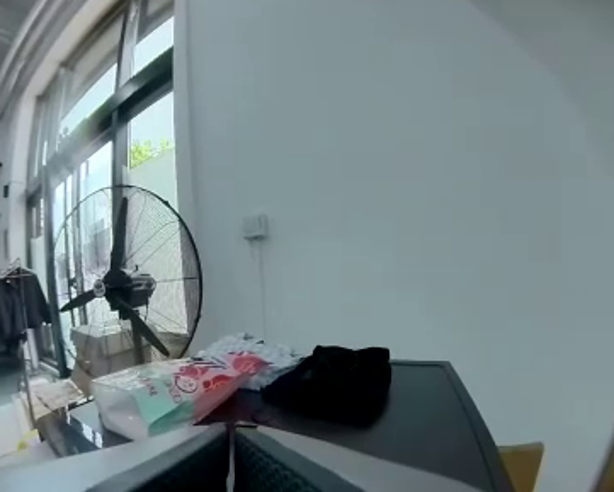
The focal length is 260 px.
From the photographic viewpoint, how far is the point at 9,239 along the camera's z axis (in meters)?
2.116

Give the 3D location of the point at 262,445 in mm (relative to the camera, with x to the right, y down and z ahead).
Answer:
(-13, 72, 76)

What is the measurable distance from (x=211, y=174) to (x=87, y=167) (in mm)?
1988

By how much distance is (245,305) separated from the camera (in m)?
0.949

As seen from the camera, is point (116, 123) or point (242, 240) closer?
point (242, 240)

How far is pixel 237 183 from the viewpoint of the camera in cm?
98.7

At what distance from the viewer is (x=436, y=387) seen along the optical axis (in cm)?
37.9

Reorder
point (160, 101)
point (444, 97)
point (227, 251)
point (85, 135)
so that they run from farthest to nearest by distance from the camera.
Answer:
point (85, 135) → point (160, 101) → point (227, 251) → point (444, 97)

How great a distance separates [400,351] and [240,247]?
2.186 feet

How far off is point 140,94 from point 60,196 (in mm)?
1663

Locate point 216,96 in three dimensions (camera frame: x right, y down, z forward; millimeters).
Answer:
(-358, -676, 1047)

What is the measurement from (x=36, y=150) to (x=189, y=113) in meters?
3.766

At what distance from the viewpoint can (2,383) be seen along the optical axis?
1.352m

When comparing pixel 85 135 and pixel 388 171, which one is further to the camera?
pixel 85 135

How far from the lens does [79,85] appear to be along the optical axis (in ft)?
7.205

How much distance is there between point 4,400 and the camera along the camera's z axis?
1.079 metres

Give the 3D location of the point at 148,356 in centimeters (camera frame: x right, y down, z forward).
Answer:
(-62.9, 44.1, 84.5)

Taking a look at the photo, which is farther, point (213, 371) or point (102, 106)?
point (102, 106)

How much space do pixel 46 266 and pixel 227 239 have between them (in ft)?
9.449

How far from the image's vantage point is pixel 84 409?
10.44 inches

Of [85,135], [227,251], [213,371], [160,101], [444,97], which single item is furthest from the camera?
[85,135]

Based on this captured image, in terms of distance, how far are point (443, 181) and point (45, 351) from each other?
442.4 centimetres

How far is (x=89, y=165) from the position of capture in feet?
6.353
